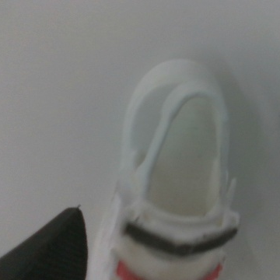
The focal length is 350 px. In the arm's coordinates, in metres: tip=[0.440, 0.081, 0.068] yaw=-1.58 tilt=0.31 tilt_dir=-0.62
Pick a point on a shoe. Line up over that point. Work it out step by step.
Shoe: pixel (176, 187)
Spot straight below the gripper: (173, 187)
Gap right in the picture ~ 0.001 m
Gap up in the picture ~ 0.000 m
Picture right, in the arm's axes = (cos(yaw), sin(yaw)) = (cos(-1.58), sin(-1.58)) = (-0.009, -1.000)
Picture up, in the arm's axes = (-sin(yaw), cos(yaw)) = (1.000, -0.009)
Move = gap right * picture right + gap up * picture up = 0.001 * (-0.009, -1.000) + 0.000 * (1.000, -0.009) = (0.000, -0.001) m
Target = tip + move = (0.440, 0.081) + (0.000, -0.001) = (0.440, 0.080) m
Length of the move = sqrt(0.000**2 + (-0.001)**2) = 0.001 m
Lined up before the move (within 0.02 m)? 0.001 < 0.02, so yes
